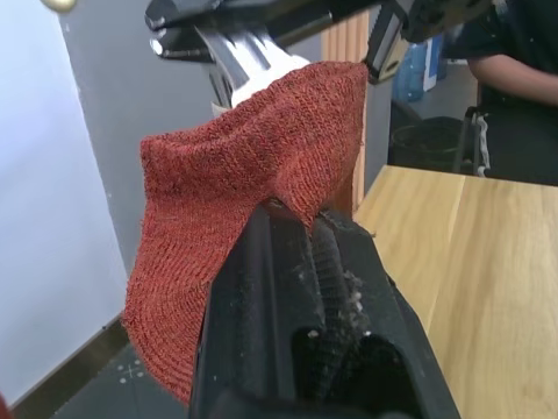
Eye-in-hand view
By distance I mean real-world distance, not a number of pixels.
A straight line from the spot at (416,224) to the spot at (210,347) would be 17in long.
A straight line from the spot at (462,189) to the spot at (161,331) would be 18in long.
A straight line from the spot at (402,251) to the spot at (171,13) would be 14in long.
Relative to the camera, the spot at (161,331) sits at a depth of 4in.
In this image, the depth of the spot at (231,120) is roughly 4in.
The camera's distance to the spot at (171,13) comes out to 5in.
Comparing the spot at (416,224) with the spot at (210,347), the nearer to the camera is the spot at (210,347).
